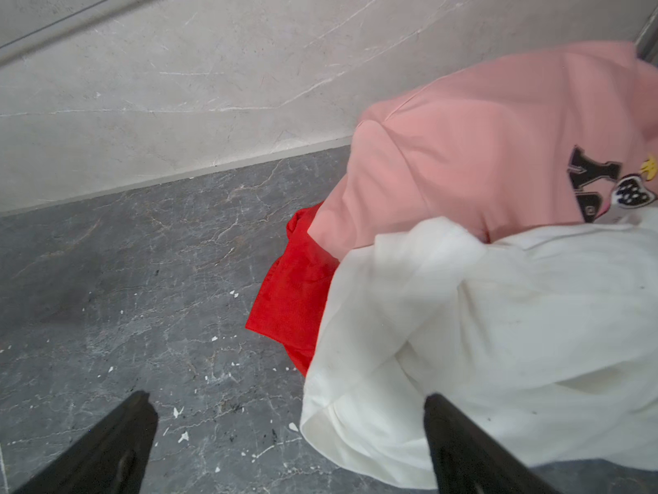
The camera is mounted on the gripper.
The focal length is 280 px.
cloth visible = True.
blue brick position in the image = Not found.
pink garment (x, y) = x=466, y=150
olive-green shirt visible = False.
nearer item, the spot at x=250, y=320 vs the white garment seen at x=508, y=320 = The white garment seen at x=508, y=320.
